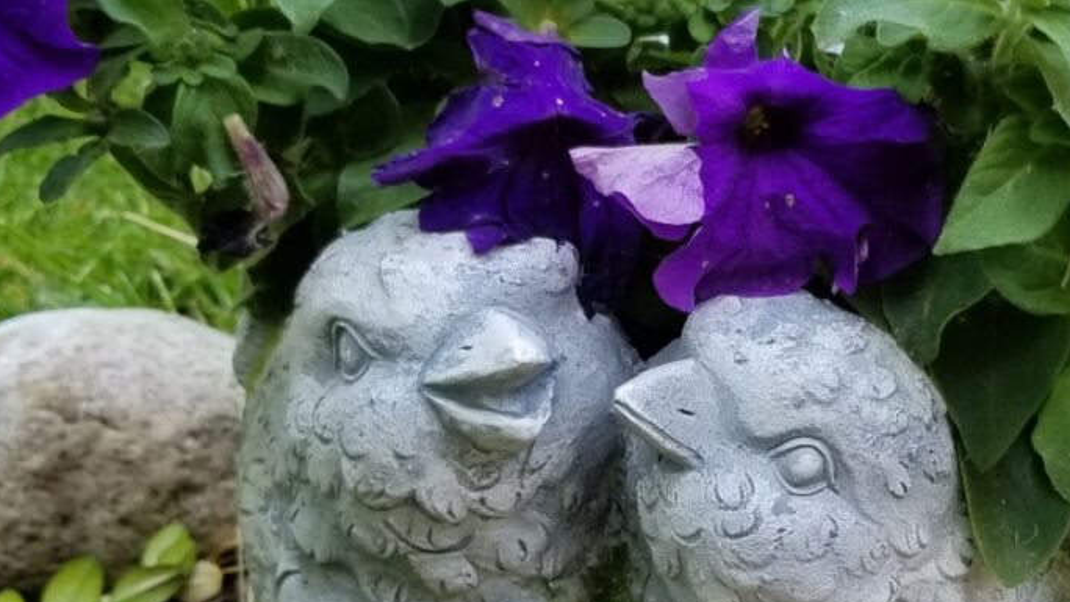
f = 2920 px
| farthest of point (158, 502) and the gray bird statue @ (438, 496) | Point (158, 502). |
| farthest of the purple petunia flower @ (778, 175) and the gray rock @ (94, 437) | The gray rock. |
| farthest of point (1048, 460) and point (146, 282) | Point (146, 282). |
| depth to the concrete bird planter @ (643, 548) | 0.686 meters. |
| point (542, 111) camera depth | 0.676 meters. |
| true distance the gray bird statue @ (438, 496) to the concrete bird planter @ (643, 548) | 0.055 meters. |
